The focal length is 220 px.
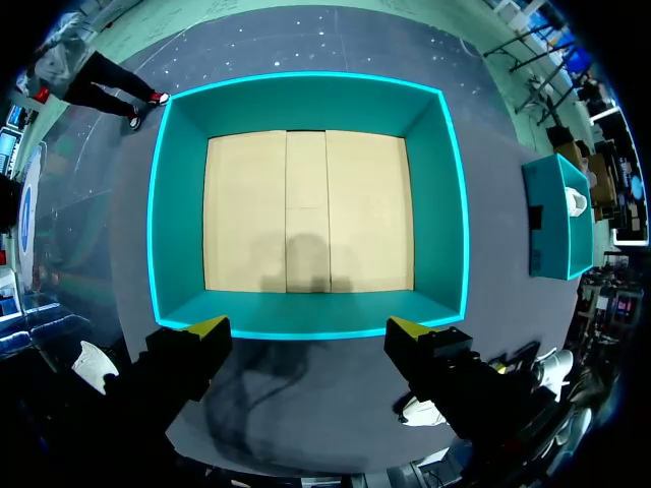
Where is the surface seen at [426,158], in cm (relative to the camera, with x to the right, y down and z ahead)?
(16.3, -12.7, 27.4)

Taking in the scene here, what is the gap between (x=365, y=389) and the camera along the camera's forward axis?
13.64 inches

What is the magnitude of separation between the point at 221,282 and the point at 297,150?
25.0 cm

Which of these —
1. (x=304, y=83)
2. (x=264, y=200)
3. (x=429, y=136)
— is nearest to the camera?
(x=304, y=83)

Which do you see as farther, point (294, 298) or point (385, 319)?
point (294, 298)

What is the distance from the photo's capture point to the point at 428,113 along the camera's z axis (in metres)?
0.239

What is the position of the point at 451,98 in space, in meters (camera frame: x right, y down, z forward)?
(0.310, -0.337, 0.342)

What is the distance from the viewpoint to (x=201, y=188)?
0.318 metres

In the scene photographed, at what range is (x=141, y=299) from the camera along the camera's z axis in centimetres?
32.8

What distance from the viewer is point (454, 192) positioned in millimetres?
219

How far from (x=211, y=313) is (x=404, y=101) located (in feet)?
1.245

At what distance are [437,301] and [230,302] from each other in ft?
0.956

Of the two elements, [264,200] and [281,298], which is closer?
[281,298]

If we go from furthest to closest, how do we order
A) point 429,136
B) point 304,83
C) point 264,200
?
1. point 264,200
2. point 429,136
3. point 304,83

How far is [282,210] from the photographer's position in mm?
331

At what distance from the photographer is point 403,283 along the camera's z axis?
0.338m

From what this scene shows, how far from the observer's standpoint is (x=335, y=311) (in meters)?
0.254

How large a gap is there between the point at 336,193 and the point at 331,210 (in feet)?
0.095

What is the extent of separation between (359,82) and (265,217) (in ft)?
0.784

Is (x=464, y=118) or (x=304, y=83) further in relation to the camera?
(x=464, y=118)

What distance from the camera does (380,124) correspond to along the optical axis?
0.302 metres

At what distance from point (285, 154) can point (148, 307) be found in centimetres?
40.8

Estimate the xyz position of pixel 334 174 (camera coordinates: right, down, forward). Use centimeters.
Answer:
(2.6, -11.0, 33.2)
